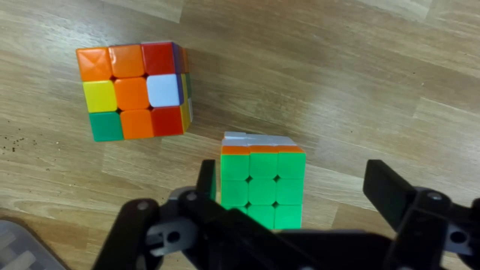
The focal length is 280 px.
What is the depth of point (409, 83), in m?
0.23
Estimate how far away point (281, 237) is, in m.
0.09
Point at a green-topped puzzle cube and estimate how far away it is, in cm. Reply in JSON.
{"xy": [262, 183], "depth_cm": 18.2}
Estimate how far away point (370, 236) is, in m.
0.10
